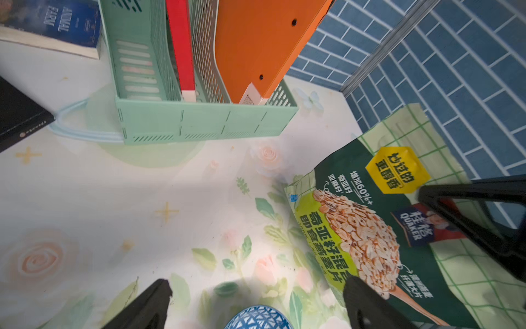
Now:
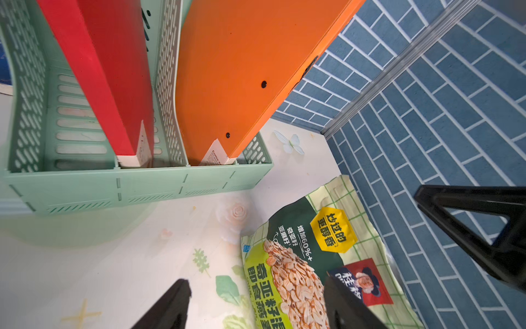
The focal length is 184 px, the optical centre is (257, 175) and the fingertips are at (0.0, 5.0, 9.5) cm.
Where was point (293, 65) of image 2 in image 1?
out of view
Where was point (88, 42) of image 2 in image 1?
out of view
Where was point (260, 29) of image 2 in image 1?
out of view
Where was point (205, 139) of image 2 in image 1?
[240, 84]
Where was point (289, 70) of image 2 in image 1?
[316, 5]
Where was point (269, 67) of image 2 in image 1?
[298, 6]
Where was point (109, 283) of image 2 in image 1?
[180, 193]
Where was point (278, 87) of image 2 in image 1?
[307, 23]
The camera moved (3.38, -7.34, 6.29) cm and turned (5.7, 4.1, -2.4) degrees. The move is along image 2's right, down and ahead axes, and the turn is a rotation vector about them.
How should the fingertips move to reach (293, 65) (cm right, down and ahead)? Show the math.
In image 1: out of view, so can't triangulate
Depth by eye ≈ 20.3 cm
Right of the camera ≈ 4.0 cm
Down from the camera ≈ -11.4 cm
From the fingertips = (right, down, depth) − fingertips = (4.0, -11.4, 20.3) − (0.0, 5.0, 9.5) = (4.0, -16.4, 10.8) cm
Between the fingers? no
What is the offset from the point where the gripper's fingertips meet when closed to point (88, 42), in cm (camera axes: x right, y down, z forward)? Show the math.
In image 1: out of view, so can't triangulate
Depth by eye ≈ 12.3 cm
Right of the camera ≈ -11.2 cm
Down from the camera ≈ -8.4 cm
From the fingertips = (right, down, depth) − fingertips = (-11.2, -8.4, 12.3) − (0.0, 5.0, 9.5) = (-11.2, -13.4, 2.8) cm
Between the fingers? no
